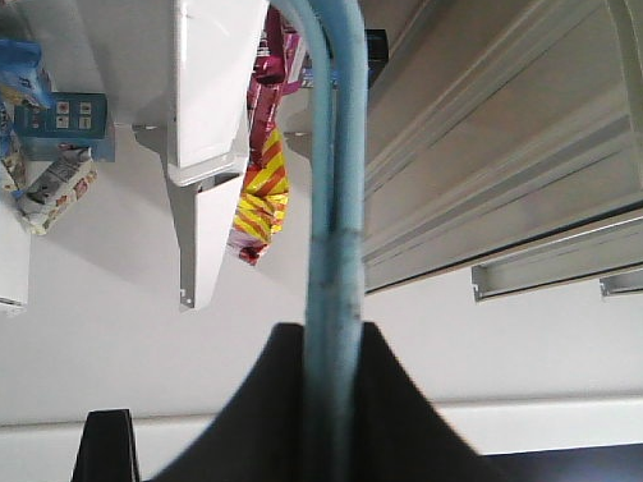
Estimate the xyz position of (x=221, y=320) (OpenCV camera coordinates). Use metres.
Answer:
(-0.196, 0.156, 1.254)

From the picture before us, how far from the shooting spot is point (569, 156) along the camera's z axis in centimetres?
50.6

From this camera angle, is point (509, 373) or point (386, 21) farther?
point (509, 373)

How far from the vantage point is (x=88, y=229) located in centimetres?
120.8

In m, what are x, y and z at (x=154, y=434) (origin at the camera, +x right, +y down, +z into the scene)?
(-0.318, 0.367, 1.227)

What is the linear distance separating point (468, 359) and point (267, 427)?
52.16 inches

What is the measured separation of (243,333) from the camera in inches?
49.68

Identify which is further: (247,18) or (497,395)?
(497,395)

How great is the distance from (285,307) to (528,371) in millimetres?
549

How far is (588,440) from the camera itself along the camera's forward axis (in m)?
1.422

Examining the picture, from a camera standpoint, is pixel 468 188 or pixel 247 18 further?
pixel 468 188

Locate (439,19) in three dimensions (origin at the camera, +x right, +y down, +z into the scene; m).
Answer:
(0.146, -0.274, 0.762)

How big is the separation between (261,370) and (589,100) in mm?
446

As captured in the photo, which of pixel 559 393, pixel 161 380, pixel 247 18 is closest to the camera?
pixel 247 18

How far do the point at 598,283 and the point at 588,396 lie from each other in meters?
0.263

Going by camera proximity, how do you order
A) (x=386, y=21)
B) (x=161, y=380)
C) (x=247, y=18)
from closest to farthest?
(x=247, y=18) < (x=386, y=21) < (x=161, y=380)

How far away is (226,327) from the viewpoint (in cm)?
125.6

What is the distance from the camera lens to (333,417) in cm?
9.5

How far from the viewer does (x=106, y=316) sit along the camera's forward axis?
3.983 feet

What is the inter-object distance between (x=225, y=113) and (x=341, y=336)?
201 millimetres

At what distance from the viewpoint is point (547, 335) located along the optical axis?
1.382 m

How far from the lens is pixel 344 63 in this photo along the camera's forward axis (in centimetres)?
9.8

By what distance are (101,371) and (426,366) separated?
0.646 m
